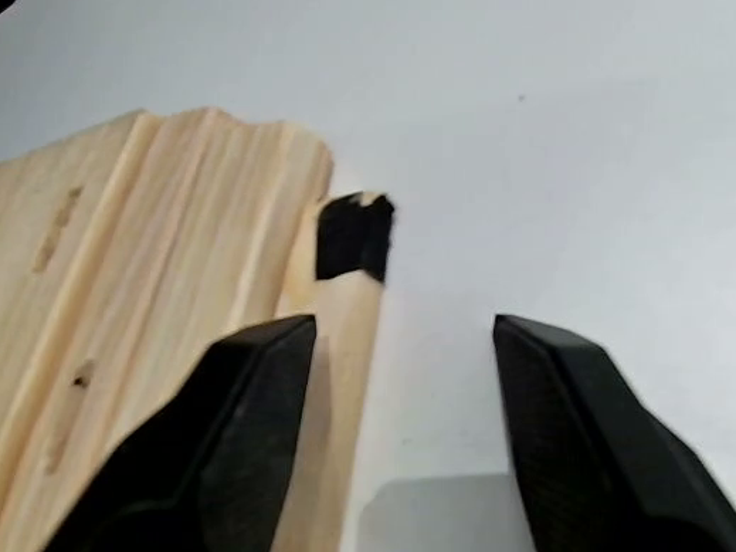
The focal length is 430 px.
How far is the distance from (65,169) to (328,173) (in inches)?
4.68

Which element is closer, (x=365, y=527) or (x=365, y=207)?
(x=365, y=527)

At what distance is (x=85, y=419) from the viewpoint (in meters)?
0.125

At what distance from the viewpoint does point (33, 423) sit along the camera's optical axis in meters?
0.137

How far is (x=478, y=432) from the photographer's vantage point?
3.49 inches

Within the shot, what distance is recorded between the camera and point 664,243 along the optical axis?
0.288 ft

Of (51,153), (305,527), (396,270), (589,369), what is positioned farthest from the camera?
(51,153)

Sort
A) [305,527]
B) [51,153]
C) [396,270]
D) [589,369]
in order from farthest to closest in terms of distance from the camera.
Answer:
1. [51,153]
2. [396,270]
3. [305,527]
4. [589,369]

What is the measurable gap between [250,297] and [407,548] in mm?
73

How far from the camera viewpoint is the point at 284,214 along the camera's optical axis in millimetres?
134

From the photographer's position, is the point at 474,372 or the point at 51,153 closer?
the point at 474,372

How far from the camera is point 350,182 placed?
5.59 inches

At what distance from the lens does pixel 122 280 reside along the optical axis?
14.5 centimetres

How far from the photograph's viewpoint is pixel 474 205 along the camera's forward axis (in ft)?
0.370

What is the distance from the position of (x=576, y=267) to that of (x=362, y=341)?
5.5 centimetres

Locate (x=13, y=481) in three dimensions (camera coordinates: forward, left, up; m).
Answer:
(0.130, 0.106, -0.062)

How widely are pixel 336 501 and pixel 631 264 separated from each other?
84mm

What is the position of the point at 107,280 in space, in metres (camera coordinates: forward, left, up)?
(0.150, 0.087, -0.002)

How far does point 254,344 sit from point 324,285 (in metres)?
0.050

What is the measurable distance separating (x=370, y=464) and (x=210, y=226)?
86 mm

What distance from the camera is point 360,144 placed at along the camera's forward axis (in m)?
0.145

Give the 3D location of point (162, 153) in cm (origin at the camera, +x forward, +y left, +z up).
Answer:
(16.4, 7.3, 4.3)

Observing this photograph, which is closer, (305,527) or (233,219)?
(305,527)
